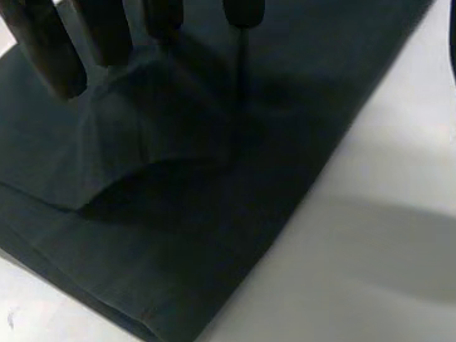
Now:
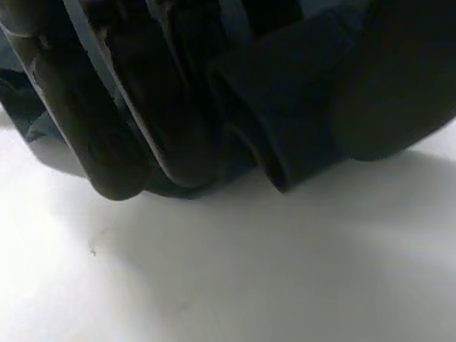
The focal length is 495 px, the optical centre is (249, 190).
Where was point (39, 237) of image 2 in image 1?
out of view
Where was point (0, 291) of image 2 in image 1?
out of view
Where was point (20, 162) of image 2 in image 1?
out of view
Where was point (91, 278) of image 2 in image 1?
out of view
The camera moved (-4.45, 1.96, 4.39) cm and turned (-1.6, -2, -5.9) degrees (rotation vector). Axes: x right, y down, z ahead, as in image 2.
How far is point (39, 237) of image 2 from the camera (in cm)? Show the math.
Match in image 1: out of view, so can't triangulate
Depth by eye ≈ 18.1 cm
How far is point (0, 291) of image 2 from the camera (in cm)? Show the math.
Match in image 1: out of view, so can't triangulate
Depth by eye ≈ 16.9 cm
